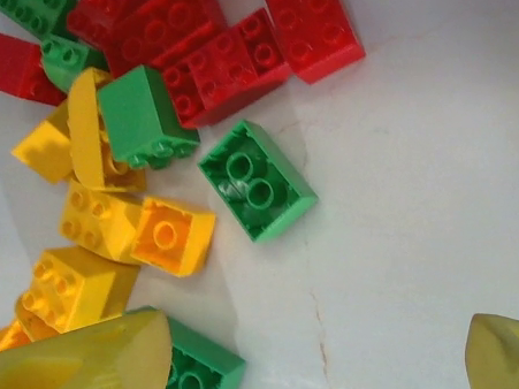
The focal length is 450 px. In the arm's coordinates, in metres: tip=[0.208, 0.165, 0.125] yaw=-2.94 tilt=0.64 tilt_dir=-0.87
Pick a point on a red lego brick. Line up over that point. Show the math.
Red lego brick: pixel (317, 36)
Spot straight below the gripper: (404, 271)
Offset right in the image: about -0.034 m
Offset up in the image: about 0.103 m
Image right, in the arm's axes = (cos(yaw), sin(yaw)) = (cos(-2.94), sin(-2.94)) = (-0.980, -0.200)
Image up, in the arm's axes = (-sin(yaw), cos(yaw)) = (0.200, -0.980)
Move = offset right * image right + offset up * image up = -0.034 * (-0.980, -0.200) + 0.103 * (0.200, -0.980) = (0.054, -0.094) m
Goal = tip + move = (0.208, 0.165) + (0.054, -0.094) = (0.262, 0.071) m
Length of the move = sqrt(0.054^2 + (-0.094)^2) = 0.108 m
Lined up before moving (within 0.02 m)? 0.108 >= 0.02, so no
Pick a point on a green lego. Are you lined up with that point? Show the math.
Green lego: pixel (145, 130)
Spot straight below the gripper: (404, 271)
Offset right in the image: about -0.116 m
Offset up in the image: about 0.065 m
Image right, in the arm's axes = (cos(yaw), sin(yaw)) = (cos(-2.94), sin(-2.94)) = (-0.980, -0.200)
Image up, in the arm's axes = (-sin(yaw), cos(yaw)) = (0.200, -0.980)
Move = offset right * image right + offset up * image up = -0.116 * (-0.980, -0.200) + 0.065 * (0.200, -0.980) = (0.127, -0.041) m
Goal = tip + move = (0.208, 0.165) + (0.127, -0.041) = (0.335, 0.124) m
Length of the move = sqrt(0.127^2 + (-0.041)^2) = 0.133 m
Lined up (within 0.02 m)? 0.133 >= 0.02, so no
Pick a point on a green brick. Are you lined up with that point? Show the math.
Green brick: pixel (247, 168)
Spot straight below the gripper: (404, 271)
Offset right in the image: about -0.071 m
Offset up in the image: about 0.046 m
Image right, in the arm's axes = (cos(yaw), sin(yaw)) = (cos(-2.94), sin(-2.94)) = (-0.980, -0.200)
Image up, in the arm's axes = (-sin(yaw), cos(yaw)) = (0.200, -0.980)
Move = offset right * image right + offset up * image up = -0.071 * (-0.980, -0.200) + 0.046 * (0.200, -0.980) = (0.079, -0.031) m
Goal = tip + move = (0.208, 0.165) + (0.079, -0.031) = (0.287, 0.134) m
Length of the move = sqrt(0.079^2 + (-0.031)^2) = 0.085 m
Lined up (within 0.02 m)? 0.085 >= 0.02, so no
